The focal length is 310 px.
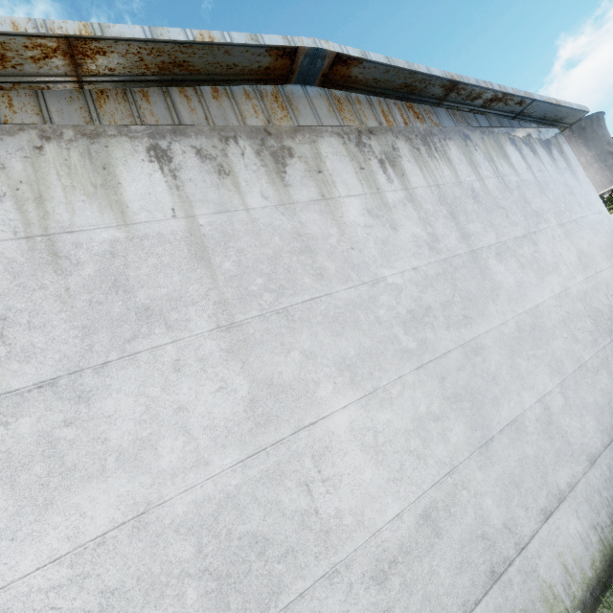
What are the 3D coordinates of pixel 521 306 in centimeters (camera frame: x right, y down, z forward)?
(392, 1, 559)

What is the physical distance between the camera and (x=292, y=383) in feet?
11.5

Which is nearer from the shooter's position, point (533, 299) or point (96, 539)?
point (96, 539)

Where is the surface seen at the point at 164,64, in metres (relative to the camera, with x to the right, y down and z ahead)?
(-1.75, -2.98, 3.78)

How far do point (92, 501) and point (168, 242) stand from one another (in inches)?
98.8

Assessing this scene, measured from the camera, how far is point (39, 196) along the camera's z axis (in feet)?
10.1

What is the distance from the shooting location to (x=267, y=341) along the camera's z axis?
3543 mm

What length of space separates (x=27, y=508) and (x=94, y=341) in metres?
1.35

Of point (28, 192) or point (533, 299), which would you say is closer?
point (28, 192)

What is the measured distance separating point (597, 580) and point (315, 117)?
807 cm

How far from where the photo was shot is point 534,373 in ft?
17.0

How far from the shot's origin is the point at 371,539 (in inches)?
131

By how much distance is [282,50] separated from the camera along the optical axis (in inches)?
171

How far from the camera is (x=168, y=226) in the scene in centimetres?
350

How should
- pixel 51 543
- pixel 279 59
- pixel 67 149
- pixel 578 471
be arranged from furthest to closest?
1. pixel 578 471
2. pixel 279 59
3. pixel 67 149
4. pixel 51 543

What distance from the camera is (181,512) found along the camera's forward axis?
2.76 meters

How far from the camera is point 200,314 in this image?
11.0 ft

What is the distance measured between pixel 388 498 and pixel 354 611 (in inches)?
41.8

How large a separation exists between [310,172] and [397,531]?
4.77m

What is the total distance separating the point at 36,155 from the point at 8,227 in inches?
34.2

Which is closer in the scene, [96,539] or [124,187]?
[96,539]

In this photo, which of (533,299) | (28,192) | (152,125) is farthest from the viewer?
(533,299)

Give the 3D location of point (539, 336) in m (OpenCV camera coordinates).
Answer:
(4.21, 0.54, 5.54)
